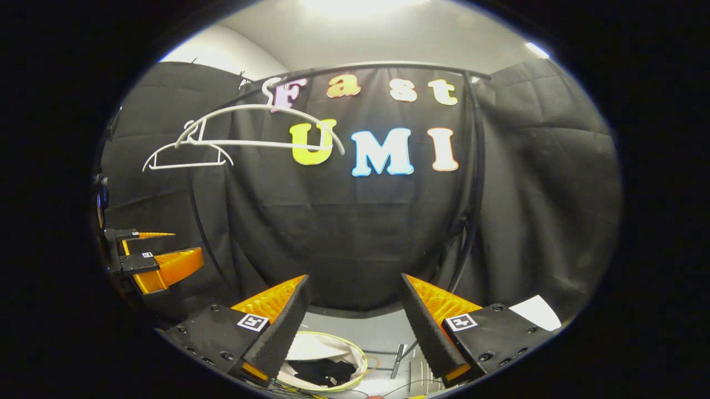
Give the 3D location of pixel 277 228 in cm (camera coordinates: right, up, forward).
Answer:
(-50.8, -17.7, 105.7)

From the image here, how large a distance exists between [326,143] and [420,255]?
98.3 centimetres

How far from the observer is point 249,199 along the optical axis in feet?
3.382

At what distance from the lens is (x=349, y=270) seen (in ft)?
3.455

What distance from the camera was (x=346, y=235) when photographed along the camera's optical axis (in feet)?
3.436

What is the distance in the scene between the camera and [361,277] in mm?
1051

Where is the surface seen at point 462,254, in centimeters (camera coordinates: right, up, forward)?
(66.4, -35.9, 92.3)

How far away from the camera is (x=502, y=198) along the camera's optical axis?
700 millimetres

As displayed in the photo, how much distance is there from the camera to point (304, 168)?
1.024 metres

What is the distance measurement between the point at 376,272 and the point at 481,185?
880 millimetres

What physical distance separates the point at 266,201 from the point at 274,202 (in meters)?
0.061

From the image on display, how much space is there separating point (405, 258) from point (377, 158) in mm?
715

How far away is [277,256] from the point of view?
1072 mm

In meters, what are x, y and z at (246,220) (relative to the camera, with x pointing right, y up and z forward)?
(-0.744, -0.127, 1.043)

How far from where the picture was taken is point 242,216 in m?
1.037

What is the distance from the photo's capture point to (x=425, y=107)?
92.5cm

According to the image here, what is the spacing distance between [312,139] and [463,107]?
1.060m

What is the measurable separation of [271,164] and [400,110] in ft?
2.942
